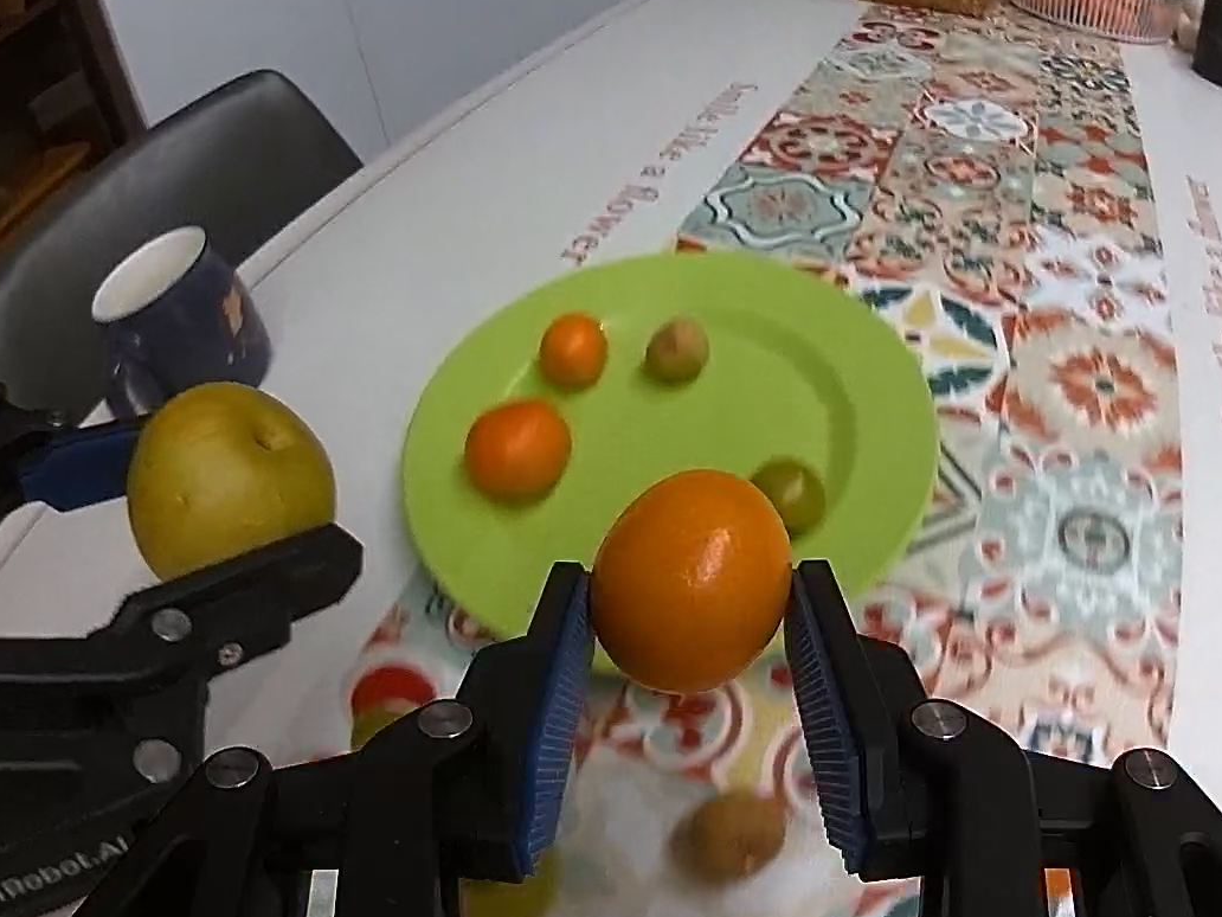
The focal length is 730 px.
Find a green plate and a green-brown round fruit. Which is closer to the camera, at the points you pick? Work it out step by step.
Green plate: pixel (806, 374), depth ~ 32.2 cm
Green-brown round fruit: pixel (799, 492), depth ~ 25.4 cm
Depths: 25.4 < 32.2
Closer: green-brown round fruit
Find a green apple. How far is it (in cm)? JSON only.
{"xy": [227, 470], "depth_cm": 12.2}
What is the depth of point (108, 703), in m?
0.07
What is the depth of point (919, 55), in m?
0.62
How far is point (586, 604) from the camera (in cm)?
10.8
